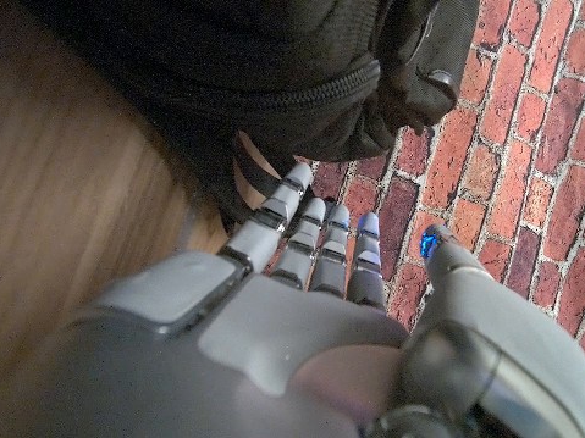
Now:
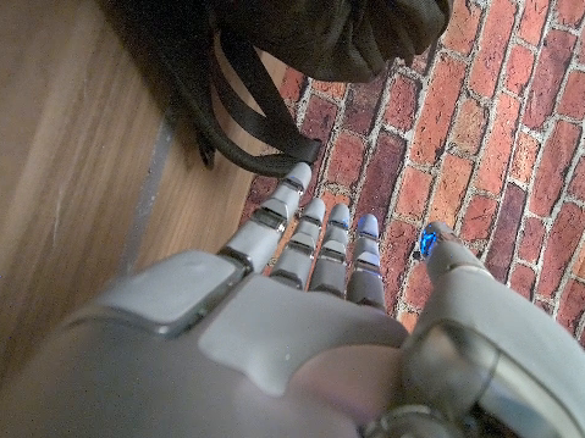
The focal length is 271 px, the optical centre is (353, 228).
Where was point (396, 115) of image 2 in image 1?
[408, 161]
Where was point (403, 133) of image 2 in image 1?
[415, 178]
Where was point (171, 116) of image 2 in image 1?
[197, 197]
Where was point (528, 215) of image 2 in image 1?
[542, 259]
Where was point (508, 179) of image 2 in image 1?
[521, 224]
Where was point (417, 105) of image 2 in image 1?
[429, 151]
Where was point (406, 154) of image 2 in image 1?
[418, 198]
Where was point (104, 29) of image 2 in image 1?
[145, 149]
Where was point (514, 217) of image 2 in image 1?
[528, 262]
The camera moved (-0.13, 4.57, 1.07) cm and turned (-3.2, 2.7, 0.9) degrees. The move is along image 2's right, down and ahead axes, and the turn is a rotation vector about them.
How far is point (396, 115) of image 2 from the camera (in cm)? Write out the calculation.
Match in image 1: (408, 161)
Lens distortion: small, but non-square pixels can throw off triangulation
Depth: about 50.1 cm
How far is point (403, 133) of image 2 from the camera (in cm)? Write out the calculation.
Match in image 1: (415, 178)
Lens distortion: small, but non-square pixels can throw off triangulation
Depth: about 50.5 cm
